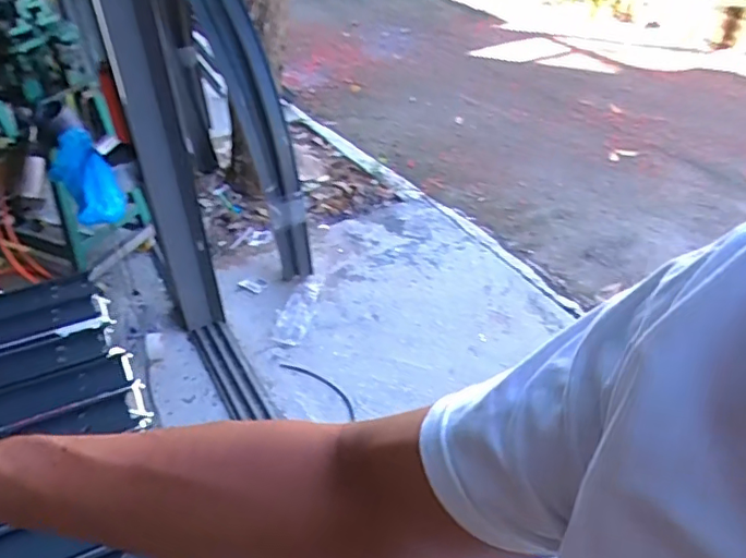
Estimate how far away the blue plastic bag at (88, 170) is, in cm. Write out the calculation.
Endpoints: (60, 134), (116, 222)
Physical size ≈ 28.7 cm
Size in the image = √((116 − 60)² + (222 − 134)²) = 104 px
Focal length ≈ 610 px
Distance from the camera = focal length × physical size / size in the image = 610 × 28.7 / 104 = 168.3 cm
